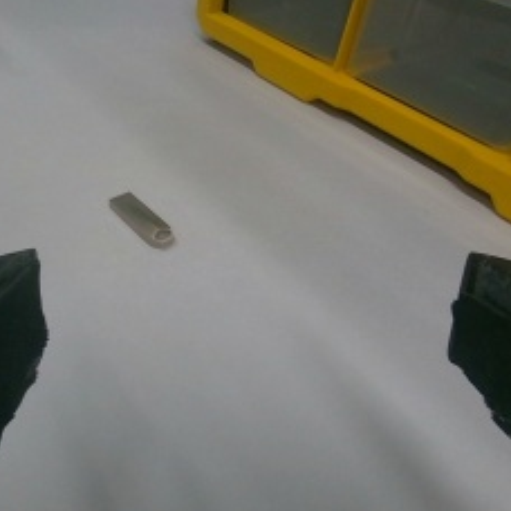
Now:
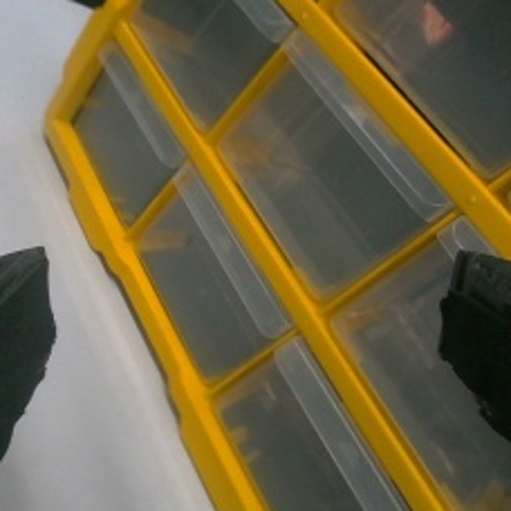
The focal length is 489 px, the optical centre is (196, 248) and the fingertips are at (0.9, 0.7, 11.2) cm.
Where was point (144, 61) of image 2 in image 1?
out of view
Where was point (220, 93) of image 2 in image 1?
out of view
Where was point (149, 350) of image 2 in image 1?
[415, 159]
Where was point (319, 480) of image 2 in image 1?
out of view
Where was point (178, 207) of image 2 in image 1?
[374, 14]
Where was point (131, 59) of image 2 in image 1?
out of view
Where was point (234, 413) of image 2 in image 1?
out of view
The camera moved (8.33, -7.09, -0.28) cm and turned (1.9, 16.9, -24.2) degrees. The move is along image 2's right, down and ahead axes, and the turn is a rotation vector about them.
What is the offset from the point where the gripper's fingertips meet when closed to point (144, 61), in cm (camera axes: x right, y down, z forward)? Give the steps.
Match in image 1: out of view, so can't triangulate
Estimated depth ≈ 31.7 cm
Right of the camera = (x − centre x) × depth ÷ focal length = (144 − 196) × 31.7 ÷ 489 = -3.4 cm
Down from the camera = (y − centre y) × depth ÷ focal length = (61 − 248) × 31.7 ÷ 489 = -12.1 cm
Offset = (right, down, depth) − fingertips = (-3.4, -12.1, 31.7) − (0.9, 0.7, 11.2) = (-4.3, -12.8, 20.5) cm
Between the fingers? no
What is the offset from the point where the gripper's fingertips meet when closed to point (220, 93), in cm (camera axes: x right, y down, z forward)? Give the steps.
Match in image 1: out of view, so can't triangulate
Estimated depth ≈ 28.4 cm
Right of the camera = (x − centre x) × depth ÷ focal length = (220 − 196) × 28.4 ÷ 489 = 1.4 cm
Down from the camera = (y − centre y) × depth ÷ focal length = (93 − 248) × 28.4 ÷ 489 = -9.0 cm
Offset = (right, down, depth) − fingertips = (1.4, -9.0, 28.4) − (0.9, 0.7, 11.2) = (0.5, -9.7, 17.2) cm
Between the fingers? no
